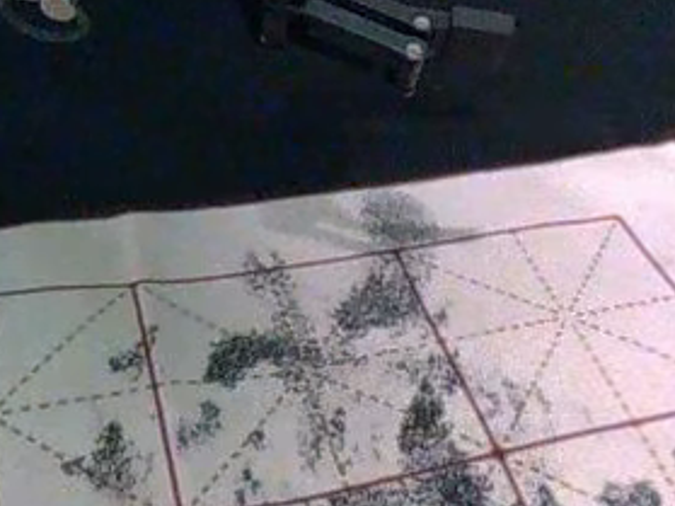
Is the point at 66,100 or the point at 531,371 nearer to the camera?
the point at 531,371

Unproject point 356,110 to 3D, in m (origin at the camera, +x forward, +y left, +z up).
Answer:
(0.434, -0.009, 0.064)

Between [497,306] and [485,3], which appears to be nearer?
[497,306]

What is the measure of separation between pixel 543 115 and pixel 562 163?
0.038 metres

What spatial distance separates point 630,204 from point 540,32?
0.145m

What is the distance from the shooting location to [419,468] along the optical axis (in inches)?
11.30

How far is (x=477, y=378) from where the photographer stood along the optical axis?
0.316 metres

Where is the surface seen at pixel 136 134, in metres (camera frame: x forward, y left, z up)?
(0.408, 0.083, 0.049)

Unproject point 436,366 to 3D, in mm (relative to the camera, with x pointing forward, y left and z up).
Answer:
(319, -34, -38)

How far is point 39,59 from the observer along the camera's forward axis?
1.462ft

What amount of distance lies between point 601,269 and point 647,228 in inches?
1.37

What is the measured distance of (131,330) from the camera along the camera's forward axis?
324 millimetres

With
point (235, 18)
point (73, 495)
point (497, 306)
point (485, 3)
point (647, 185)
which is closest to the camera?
point (73, 495)

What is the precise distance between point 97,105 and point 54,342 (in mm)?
140

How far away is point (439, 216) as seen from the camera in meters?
0.380

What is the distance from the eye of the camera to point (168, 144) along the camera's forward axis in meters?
0.405

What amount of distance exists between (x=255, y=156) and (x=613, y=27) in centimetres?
22.5

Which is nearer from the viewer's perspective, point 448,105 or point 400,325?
point 400,325

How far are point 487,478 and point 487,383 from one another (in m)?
0.038

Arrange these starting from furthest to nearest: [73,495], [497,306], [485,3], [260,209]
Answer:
[485,3], [260,209], [497,306], [73,495]

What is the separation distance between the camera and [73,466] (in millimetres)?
282

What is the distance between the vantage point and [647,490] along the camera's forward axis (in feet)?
0.931

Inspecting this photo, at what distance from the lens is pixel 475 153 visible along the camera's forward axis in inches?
16.28
